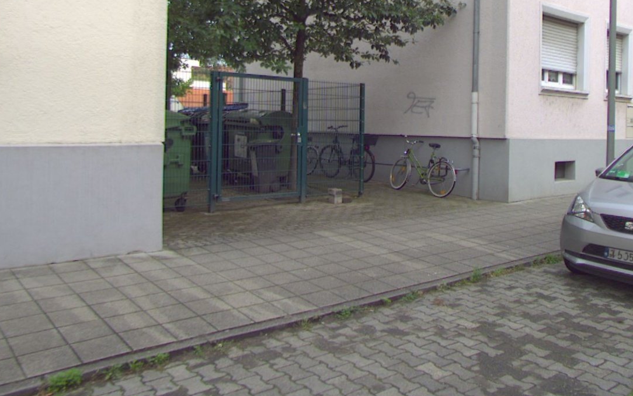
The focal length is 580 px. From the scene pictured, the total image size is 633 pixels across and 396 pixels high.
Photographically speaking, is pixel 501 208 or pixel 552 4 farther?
pixel 552 4

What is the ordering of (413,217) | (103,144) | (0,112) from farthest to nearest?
(413,217), (103,144), (0,112)

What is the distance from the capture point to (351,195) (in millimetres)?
9646

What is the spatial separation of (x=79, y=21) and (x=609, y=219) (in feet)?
17.5

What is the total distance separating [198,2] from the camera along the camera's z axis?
8.84 m

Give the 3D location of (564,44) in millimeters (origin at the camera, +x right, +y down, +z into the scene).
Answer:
(5046, -2966, 11323)

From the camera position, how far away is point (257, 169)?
410 inches

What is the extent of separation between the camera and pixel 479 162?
10540 millimetres

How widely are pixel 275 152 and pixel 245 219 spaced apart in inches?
105

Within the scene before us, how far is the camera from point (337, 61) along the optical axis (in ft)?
44.1

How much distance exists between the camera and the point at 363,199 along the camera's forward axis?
389 inches

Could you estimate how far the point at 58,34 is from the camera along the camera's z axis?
5303mm

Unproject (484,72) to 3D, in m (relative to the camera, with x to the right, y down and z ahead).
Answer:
(3.08, -2.20, 10.30)

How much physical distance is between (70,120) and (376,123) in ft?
26.5

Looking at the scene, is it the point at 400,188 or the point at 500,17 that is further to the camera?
the point at 400,188

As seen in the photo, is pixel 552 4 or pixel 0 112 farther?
pixel 552 4

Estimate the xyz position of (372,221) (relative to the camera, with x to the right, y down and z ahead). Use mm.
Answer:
(776, 307, 7874)

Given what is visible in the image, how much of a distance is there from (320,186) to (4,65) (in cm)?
678

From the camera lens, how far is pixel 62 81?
211 inches

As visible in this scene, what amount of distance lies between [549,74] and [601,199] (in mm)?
6396

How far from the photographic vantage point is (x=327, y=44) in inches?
438

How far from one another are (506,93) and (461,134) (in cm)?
122

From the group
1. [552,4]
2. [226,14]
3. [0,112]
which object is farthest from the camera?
[552,4]
